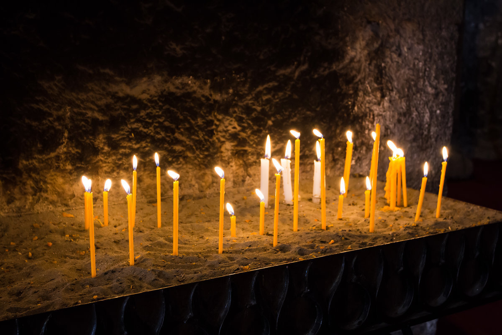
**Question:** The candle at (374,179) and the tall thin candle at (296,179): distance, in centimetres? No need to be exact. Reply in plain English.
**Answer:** Between the candle at (374,179) and the tall thin candle at (296,179), the distance is 13 centimetres.

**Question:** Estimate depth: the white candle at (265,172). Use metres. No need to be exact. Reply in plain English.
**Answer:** The camera is separated from the white candle at (265,172) by 0.93 metres.

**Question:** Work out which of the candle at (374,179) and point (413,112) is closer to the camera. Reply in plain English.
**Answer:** Of the candle at (374,179) and point (413,112), the one in front from the camera's view is the candle at (374,179).

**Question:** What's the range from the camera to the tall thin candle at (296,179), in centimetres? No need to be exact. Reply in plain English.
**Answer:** Seen from the camera, the tall thin candle at (296,179) lies at a depth of 84 centimetres.

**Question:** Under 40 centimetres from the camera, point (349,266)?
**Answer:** No.

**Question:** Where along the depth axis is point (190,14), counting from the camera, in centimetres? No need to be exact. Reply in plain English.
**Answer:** Point (190,14) sits 92 centimetres from the camera.

